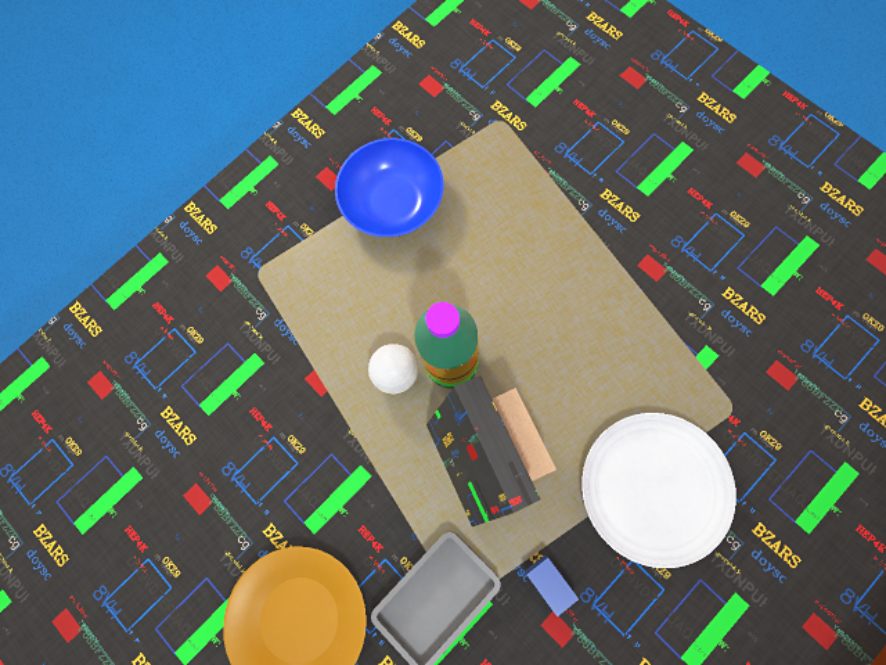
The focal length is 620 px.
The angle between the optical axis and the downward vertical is 15°.
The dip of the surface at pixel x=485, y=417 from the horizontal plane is 16°.
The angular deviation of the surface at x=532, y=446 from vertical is 90°.
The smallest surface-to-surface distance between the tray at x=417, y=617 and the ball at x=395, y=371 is 159 mm.
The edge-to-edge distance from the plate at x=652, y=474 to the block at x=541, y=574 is 59 mm.
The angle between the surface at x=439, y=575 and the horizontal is 0°.
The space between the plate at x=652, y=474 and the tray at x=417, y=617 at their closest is 115 mm.
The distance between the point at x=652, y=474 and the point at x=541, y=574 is 165 mm.
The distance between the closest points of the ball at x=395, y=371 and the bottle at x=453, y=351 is 7 mm.
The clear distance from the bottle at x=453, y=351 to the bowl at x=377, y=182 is 128 mm.
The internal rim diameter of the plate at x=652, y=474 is 158 mm.
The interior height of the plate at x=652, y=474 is 14 mm.
